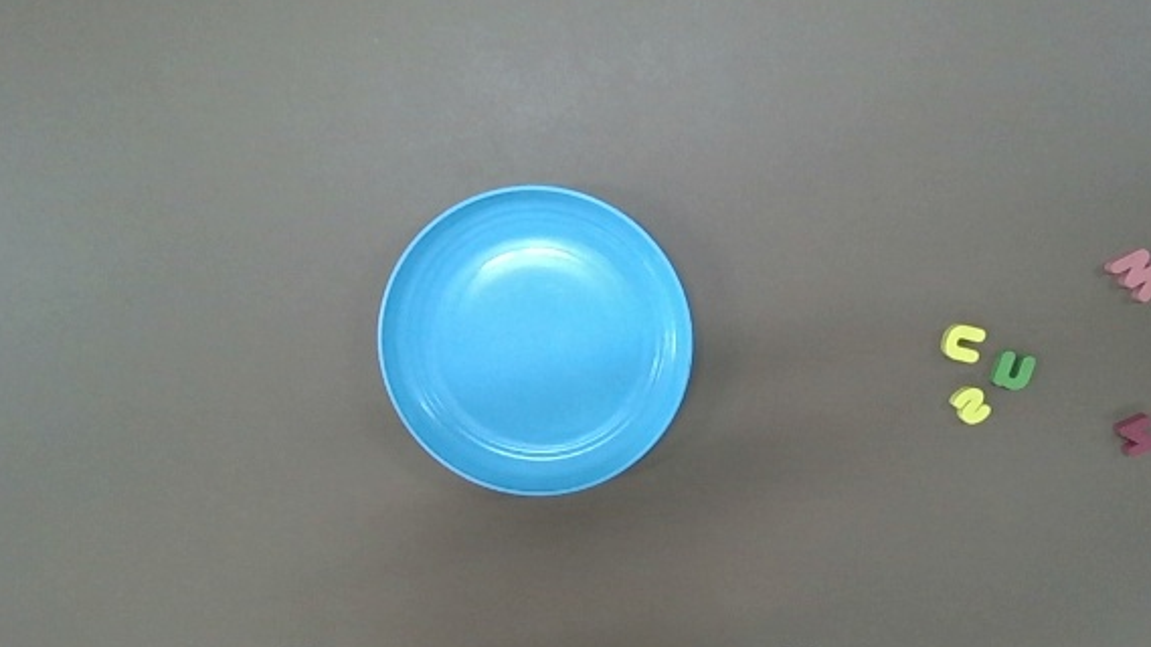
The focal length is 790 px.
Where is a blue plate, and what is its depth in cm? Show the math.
Location: (539, 332)
Edges: (379, 340), (690, 340)
Apparent size = 690 − 379 = 311 px
True size ≈ 19.6 cm
Depth = focal length × true size / apparent size = 790 × 19.6 / 311 = 49.8 cm
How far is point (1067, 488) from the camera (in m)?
0.537
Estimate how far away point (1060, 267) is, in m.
0.506
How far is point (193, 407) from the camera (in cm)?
52.5
